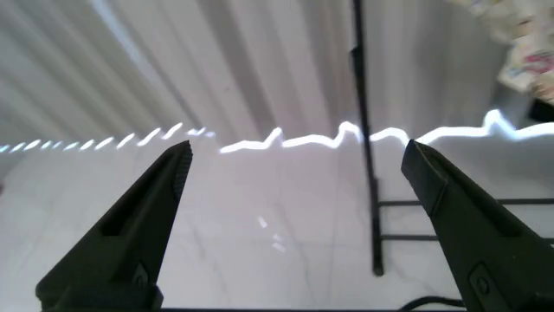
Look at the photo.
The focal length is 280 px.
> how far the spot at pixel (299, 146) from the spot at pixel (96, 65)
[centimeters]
Straight line: 111.2 centimeters.
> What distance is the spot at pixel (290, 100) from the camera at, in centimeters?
That's 130.4 centimeters.
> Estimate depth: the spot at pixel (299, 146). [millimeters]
Roughly 1411 millimeters from the viewpoint.
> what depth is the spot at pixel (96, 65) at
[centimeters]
I'd say 140.9 centimeters.
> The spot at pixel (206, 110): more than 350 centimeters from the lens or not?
no
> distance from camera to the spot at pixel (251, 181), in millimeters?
About 1352 millimeters.
